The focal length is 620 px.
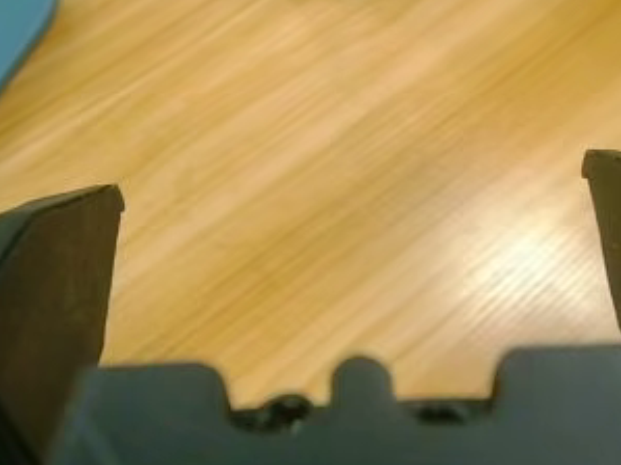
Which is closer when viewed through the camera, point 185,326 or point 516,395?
point 516,395

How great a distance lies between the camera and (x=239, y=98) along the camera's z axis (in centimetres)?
34.7

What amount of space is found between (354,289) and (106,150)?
0.15 metres

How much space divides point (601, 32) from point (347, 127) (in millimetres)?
168

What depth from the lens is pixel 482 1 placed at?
0.37 m

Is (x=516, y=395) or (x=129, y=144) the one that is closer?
(x=516, y=395)

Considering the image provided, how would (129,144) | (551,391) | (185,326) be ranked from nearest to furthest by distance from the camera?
1. (551,391)
2. (185,326)
3. (129,144)

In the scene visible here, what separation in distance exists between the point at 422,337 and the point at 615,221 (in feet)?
0.71

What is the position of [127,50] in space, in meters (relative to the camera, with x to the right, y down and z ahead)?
(-0.102, -0.102, 0.352)

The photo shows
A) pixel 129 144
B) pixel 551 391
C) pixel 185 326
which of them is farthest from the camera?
pixel 129 144

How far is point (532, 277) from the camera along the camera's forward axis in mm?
326

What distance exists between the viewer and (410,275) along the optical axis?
32.5 centimetres

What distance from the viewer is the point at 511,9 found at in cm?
36.7

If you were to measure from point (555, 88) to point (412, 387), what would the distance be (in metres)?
0.19

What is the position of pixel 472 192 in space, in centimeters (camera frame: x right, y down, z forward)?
(9.0, -2.2, 33.7)

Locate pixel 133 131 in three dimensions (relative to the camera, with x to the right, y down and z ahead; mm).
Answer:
(-96, -55, 341)

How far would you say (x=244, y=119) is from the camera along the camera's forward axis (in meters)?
0.34

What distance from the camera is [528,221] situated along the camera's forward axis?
334 millimetres

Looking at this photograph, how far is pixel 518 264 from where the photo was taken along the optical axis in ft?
1.08

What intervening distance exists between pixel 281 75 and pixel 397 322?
153 mm

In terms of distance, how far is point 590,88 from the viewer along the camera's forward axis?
0.35 meters

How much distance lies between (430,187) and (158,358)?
0.553ft
